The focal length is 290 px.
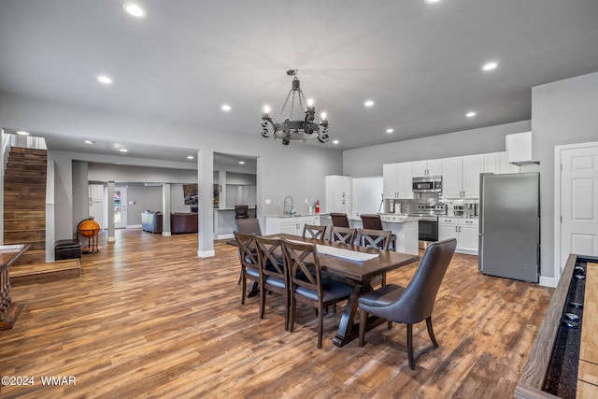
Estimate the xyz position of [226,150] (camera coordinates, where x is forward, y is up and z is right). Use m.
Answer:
(6.25, 1.07, -1.59)

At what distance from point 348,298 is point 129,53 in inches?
129

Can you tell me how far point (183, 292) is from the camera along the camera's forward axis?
12.4 ft

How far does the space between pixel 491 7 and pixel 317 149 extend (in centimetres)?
596

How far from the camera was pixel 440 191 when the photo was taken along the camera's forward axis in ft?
21.3

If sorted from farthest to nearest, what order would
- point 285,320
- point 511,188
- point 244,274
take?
point 511,188
point 244,274
point 285,320

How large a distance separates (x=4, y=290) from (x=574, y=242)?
6.67 meters

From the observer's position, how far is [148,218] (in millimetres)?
10969

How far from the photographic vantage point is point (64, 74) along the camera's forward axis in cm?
340

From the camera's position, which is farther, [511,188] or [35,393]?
[511,188]

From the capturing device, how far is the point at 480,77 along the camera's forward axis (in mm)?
3561

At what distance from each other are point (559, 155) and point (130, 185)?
13.9 m

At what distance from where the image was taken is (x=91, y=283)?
4.22 metres

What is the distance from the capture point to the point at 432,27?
8.24 ft

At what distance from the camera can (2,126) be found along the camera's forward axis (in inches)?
158

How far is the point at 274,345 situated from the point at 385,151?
258 inches

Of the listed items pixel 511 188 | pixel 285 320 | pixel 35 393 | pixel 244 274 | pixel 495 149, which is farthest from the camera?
pixel 495 149

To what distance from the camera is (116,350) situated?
2.36 metres

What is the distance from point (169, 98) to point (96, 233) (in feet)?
13.8

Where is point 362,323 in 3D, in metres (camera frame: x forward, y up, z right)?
(2.41, -1.05, 0.53)

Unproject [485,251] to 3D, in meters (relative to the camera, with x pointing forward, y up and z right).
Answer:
(4.52, -0.83, 2.95)

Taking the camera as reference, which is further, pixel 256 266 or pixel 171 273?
pixel 171 273

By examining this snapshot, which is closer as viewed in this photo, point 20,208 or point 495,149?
point 20,208
